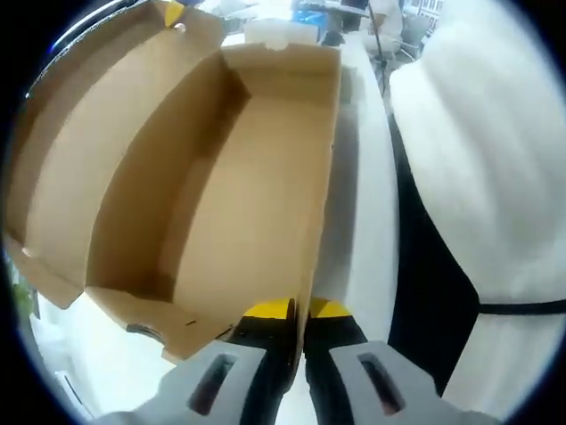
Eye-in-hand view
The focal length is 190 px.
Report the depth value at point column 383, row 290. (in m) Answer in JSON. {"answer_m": 0.144}
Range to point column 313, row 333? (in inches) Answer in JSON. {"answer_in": 2.6}
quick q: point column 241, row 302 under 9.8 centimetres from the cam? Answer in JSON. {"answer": false}
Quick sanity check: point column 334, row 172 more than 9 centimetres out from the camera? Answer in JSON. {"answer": true}
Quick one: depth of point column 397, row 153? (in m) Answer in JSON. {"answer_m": 0.195}
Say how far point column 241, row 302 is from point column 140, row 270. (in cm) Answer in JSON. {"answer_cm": 10.6}
